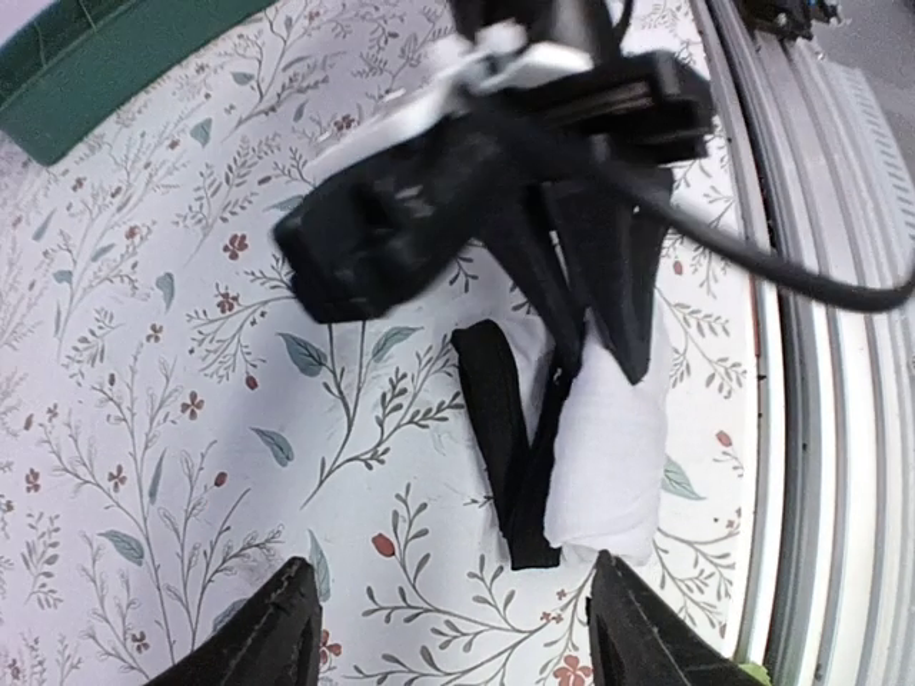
Along the camera's viewing axis, the white cloth near column 608, row 472 is 149 mm out.
Taken left-right from the claw, the white cloth near column 608, row 472 is located 50 mm to the right.
